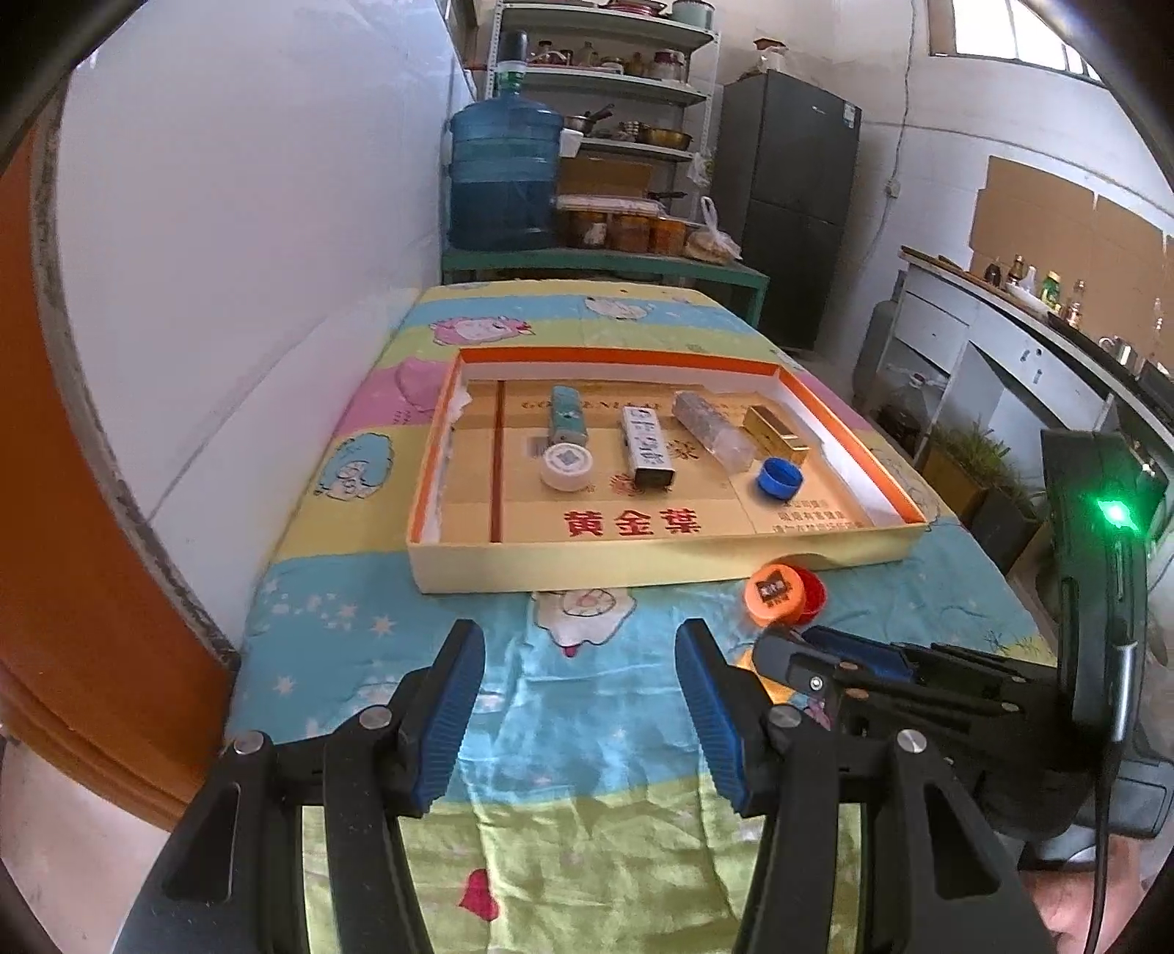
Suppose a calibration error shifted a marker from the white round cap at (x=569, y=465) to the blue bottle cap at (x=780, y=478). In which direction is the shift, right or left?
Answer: right
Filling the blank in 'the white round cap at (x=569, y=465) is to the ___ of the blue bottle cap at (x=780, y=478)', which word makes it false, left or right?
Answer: right
